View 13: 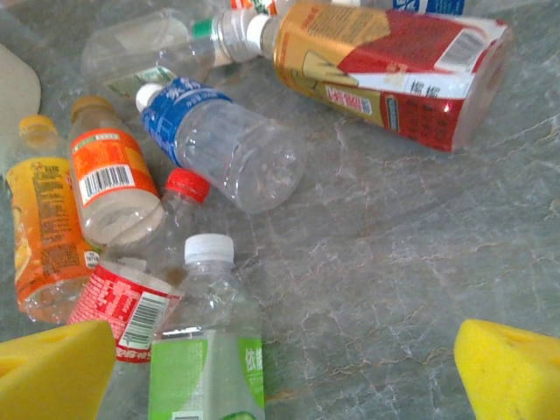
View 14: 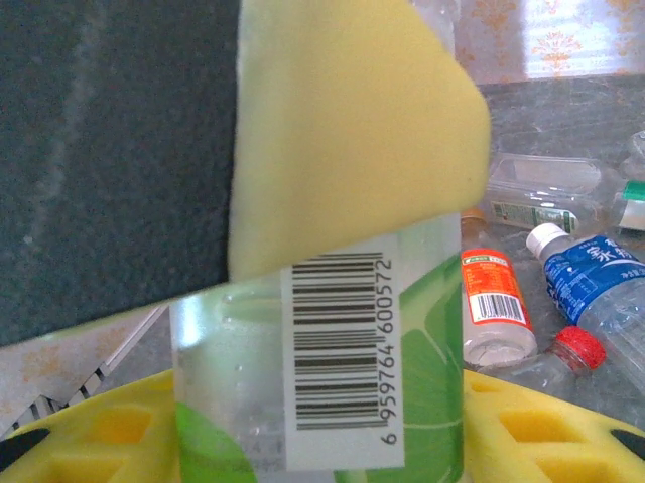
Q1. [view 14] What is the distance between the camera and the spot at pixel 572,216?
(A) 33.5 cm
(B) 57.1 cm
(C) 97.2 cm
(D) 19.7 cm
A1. A

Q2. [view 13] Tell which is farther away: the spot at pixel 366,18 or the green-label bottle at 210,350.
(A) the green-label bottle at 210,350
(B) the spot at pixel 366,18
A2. B

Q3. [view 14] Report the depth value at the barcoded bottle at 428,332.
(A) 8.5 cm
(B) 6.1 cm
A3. B

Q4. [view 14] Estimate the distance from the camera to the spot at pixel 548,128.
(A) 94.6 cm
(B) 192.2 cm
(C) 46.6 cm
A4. C

